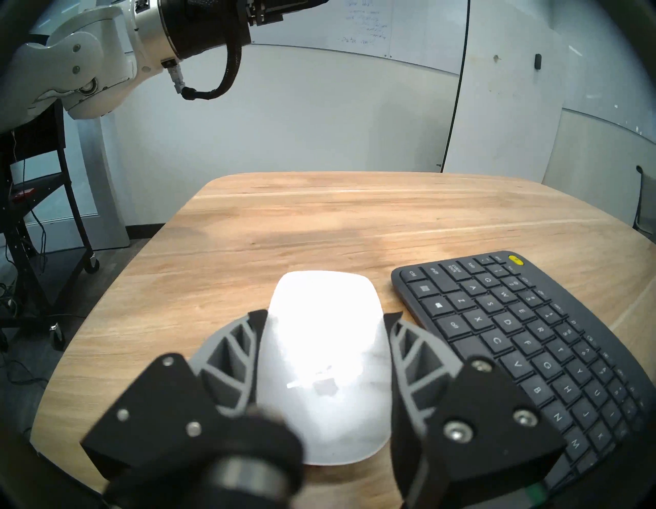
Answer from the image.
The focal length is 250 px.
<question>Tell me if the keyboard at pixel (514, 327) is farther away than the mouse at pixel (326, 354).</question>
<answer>yes</answer>
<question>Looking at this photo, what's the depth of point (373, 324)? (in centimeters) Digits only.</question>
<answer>11.0</answer>
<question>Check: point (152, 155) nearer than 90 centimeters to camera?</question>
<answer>no</answer>
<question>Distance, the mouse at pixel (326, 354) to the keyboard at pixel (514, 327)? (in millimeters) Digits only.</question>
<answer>126</answer>
